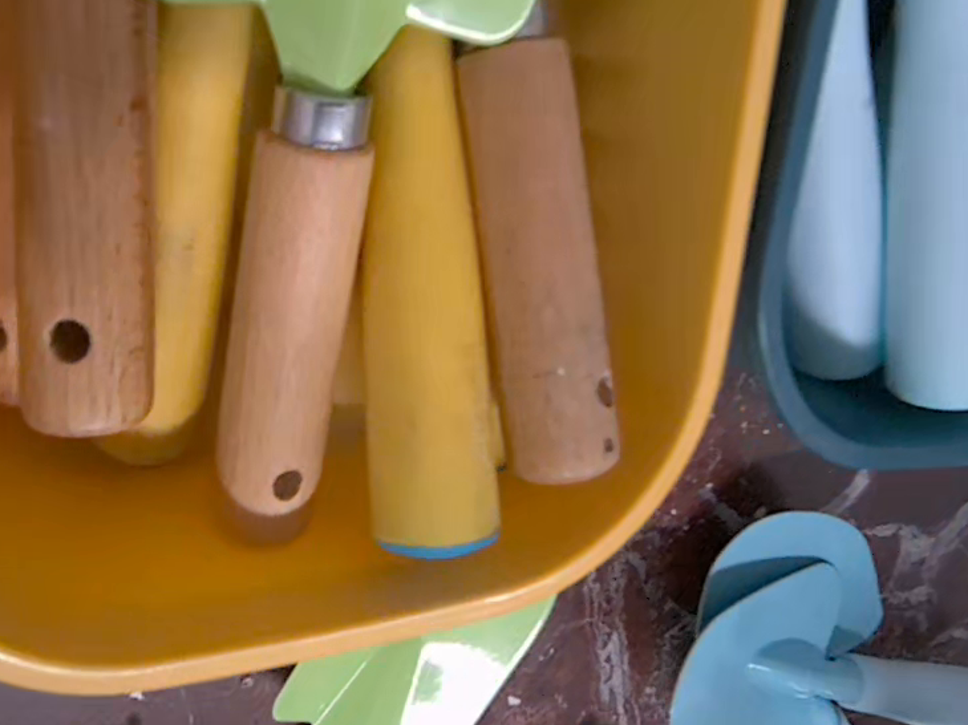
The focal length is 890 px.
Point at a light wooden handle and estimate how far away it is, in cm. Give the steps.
Location: (521, 94)
Edge pixels: (511, 42), (568, 482)
Span in pixels = sqrt((568 - 511)^2 + (482 - 42)^2) = 444 px
True span: about 7.9 cm
Distance from the camera = focal length * true span / span in pixels = 890 * 7.9 / 444 = 15.8 cm
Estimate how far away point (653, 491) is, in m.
0.19
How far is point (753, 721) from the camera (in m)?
0.30
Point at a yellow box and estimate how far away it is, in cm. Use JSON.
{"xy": [69, 570], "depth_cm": 16.8}
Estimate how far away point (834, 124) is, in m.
0.21
